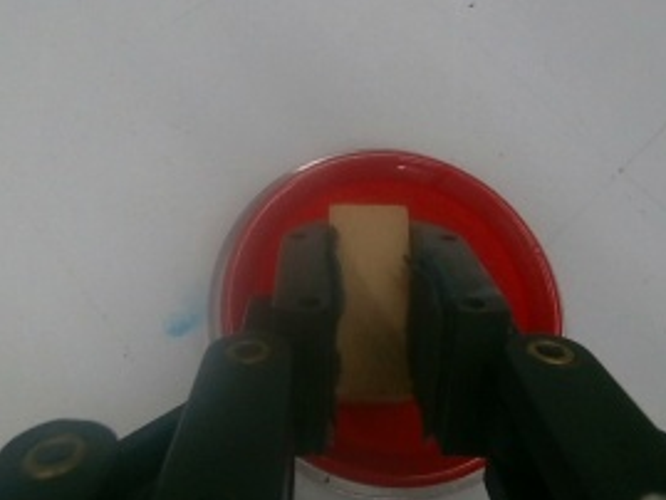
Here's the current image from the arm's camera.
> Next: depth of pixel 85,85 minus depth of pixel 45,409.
about 0.029 meters
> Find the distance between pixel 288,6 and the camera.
about 0.164 meters
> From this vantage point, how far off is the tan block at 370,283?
about 0.099 meters
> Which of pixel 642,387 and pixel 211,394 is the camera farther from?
pixel 642,387
